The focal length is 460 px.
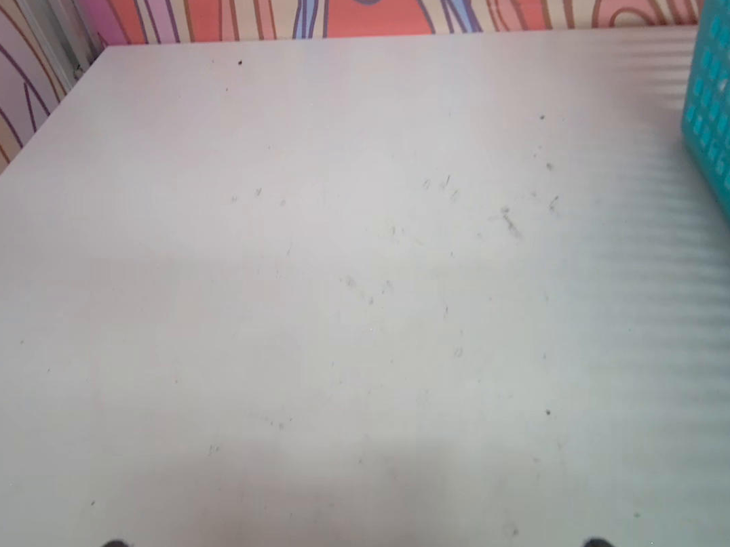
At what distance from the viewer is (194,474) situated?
0.522 ft

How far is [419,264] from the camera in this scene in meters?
0.220

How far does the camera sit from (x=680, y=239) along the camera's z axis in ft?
0.727

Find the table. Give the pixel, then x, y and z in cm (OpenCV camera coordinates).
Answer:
[334,333], at (-1.3, 2.5, 19.6)

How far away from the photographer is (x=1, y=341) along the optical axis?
0.202m

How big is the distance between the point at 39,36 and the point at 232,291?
33.8cm

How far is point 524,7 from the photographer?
0.398 m

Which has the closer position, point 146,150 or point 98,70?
point 146,150

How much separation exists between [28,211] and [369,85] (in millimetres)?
227

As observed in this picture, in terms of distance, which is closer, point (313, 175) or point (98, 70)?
point (313, 175)

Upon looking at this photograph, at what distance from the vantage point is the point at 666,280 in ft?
0.675

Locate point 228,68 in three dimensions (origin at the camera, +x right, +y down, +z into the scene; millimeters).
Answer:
(-105, -145, 359)

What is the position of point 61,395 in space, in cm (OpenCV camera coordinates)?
(-12.6, 4.8, 18.3)

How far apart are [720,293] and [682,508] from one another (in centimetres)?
9.8

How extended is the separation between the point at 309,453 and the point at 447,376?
0.061m

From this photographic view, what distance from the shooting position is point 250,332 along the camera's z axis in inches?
7.82

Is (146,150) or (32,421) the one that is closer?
(32,421)

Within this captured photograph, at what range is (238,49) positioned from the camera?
14.92 inches
